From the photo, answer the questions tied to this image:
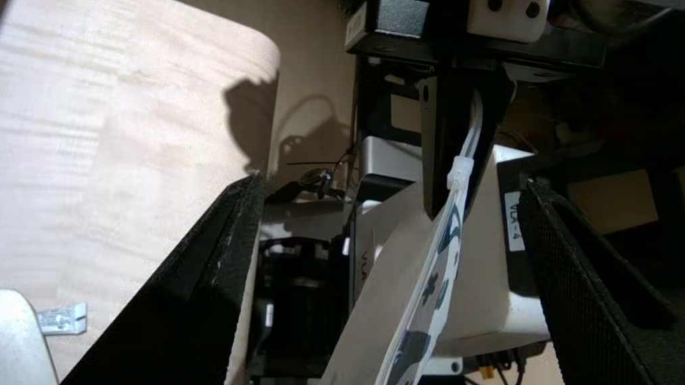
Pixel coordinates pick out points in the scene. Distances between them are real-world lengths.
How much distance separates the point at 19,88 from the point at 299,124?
38.35 inches

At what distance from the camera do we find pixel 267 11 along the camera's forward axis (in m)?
1.335

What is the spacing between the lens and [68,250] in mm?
285

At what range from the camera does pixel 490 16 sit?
0.164 metres

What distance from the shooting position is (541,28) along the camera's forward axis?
0.550 ft

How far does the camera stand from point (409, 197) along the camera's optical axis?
40.6 centimetres

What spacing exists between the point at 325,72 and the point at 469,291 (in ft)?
3.807

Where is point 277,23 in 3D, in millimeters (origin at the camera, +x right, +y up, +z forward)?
(-192, 504, 1334)

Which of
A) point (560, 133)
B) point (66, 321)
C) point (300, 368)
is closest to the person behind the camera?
point (66, 321)

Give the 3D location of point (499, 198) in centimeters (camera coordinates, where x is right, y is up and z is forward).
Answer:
(10.6, -0.4, 29.1)

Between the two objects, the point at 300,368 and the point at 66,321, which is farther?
the point at 300,368

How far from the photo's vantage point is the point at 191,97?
0.358m

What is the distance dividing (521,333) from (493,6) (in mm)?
205

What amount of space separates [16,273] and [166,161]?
11.6 centimetres

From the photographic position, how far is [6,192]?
0.281 metres

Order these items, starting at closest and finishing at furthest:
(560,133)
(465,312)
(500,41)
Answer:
(500,41), (465,312), (560,133)

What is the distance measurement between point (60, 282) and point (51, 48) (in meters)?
0.169

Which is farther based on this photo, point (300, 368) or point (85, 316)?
point (300, 368)

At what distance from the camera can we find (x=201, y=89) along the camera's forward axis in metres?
0.365

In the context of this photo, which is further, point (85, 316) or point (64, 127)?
point (64, 127)

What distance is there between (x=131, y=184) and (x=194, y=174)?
0.147 ft

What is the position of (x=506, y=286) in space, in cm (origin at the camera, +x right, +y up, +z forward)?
(10.3, -6.0, 26.9)

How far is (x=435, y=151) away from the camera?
0.627 ft
